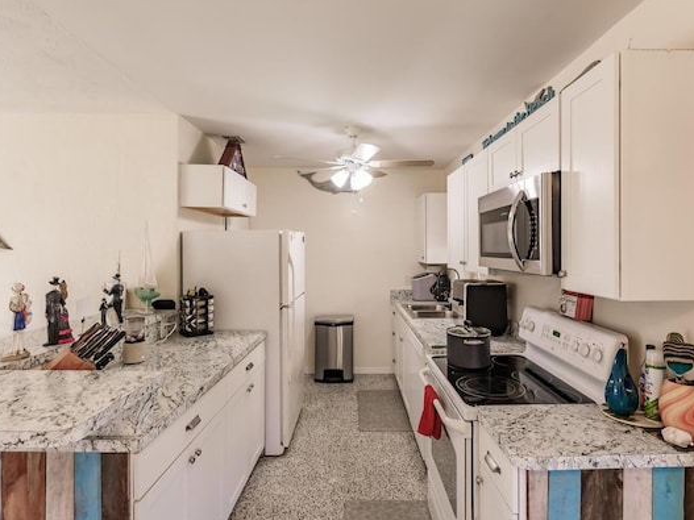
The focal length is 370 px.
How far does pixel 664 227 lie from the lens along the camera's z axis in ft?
3.48

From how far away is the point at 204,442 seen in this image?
1.77m

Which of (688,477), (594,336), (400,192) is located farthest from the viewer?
(400,192)

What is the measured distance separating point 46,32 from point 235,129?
1.34 m

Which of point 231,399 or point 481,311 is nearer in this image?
point 231,399

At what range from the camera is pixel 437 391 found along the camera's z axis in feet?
6.05

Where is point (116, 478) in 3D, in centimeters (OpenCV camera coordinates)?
(-73, 70, 123)

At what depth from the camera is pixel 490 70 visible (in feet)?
6.37

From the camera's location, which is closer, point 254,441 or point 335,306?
point 254,441

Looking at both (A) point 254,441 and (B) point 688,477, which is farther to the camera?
(A) point 254,441

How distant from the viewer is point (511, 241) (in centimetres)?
153

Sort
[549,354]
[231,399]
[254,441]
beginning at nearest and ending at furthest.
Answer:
1. [549,354]
2. [231,399]
3. [254,441]

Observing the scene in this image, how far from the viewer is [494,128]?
9.21 feet

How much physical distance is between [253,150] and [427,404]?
2.87m

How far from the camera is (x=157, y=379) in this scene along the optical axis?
1.28 metres

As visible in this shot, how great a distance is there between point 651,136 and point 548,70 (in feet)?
3.61

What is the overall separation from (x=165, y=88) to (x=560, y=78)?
2298 millimetres

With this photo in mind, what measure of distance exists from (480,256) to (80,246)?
109 inches

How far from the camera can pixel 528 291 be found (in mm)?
2340

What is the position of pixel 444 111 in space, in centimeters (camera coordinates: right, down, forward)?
(69, -105, 252)

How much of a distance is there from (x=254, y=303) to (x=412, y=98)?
181 centimetres

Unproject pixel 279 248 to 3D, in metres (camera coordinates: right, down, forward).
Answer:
(-0.49, -0.09, 2.76)

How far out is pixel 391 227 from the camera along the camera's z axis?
14.4 ft
